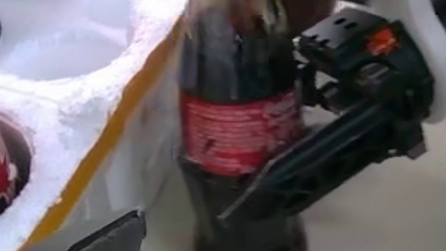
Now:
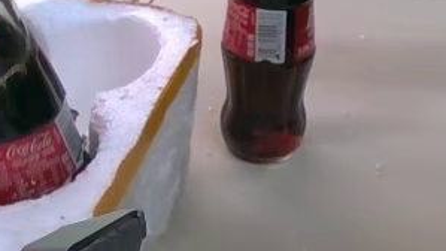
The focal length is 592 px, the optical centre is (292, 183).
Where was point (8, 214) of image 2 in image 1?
[52, 87]
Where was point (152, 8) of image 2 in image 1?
out of view
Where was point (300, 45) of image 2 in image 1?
out of view
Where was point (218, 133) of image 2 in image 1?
hidden
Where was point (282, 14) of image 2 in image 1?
out of view
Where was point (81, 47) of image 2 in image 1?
out of view
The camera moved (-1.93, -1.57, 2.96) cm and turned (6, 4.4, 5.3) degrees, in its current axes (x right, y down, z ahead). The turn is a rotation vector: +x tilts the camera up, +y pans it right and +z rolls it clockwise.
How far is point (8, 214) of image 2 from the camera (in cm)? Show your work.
In image 1: (52, 87)
Lens distortion: small
Without the rotation = (52, 87) rotated by (-6, -4.4, -5.3) degrees = (-5, 173)
Shift in y = 173 - 214 = -41 px
Pixels from centre = 173 - 183 = -10 px
Depth = (focal length * move down - pixels from centre * move ahead) / shift = (592 * (-1.57) - (-10) * 2.96) / (-41) = (-929.44 - (-29.6)) / (-41) = -899.84 / (-41) = 21.9 cm
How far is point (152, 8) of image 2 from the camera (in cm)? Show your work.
In image 1: out of view, so can't triangulate
Depth by eye: about 32.1 cm
